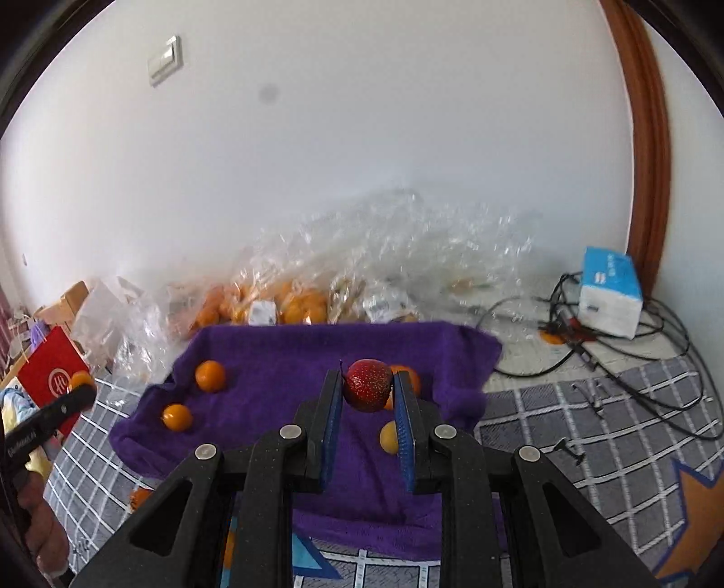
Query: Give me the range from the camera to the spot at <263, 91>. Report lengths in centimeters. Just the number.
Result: 30.7
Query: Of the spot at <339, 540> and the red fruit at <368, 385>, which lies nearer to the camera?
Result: red fruit at <368, 385>
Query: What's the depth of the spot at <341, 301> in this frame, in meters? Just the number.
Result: 0.349
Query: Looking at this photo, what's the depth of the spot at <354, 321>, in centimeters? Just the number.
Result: 32.4
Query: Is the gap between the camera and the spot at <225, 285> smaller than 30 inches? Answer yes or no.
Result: yes
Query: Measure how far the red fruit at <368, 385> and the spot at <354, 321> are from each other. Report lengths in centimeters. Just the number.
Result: 21.1
